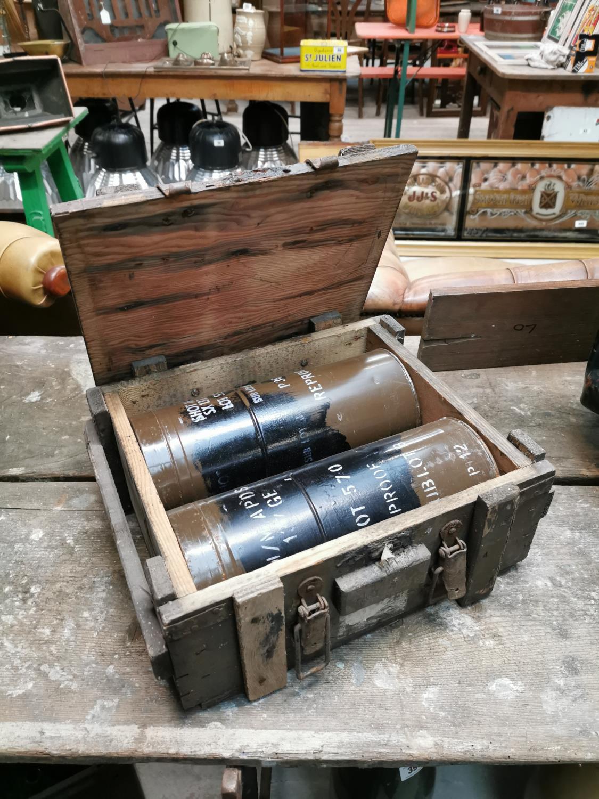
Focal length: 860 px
> Find the depth of the white ceramic vase at (250, 31).
130.9 inches
> Is the wooden crate at (130, 311) or the metal latch clasp at (311, 626) the nearer one?
the metal latch clasp
> What distance is point (73, 680) from the camera at?
41.1 inches
> camera distance: point (473, 367) less than the open wooden lid at (228, 257)? True or false?
false
> Which sits in front relative to the camera, point (127, 141) or the cylindrical canister at (329, 499)?
the cylindrical canister at (329, 499)
> How far does the camera sit from point (2, 566)?
46.4 inches
> Work out how far the open wooden lid at (228, 257) is from the cylindrical canister at (329, 499).
14.8 inches
> Next, the distance between the metal latch clasp at (311, 626) and the wooden crate at (130, 311).
19.7 inches
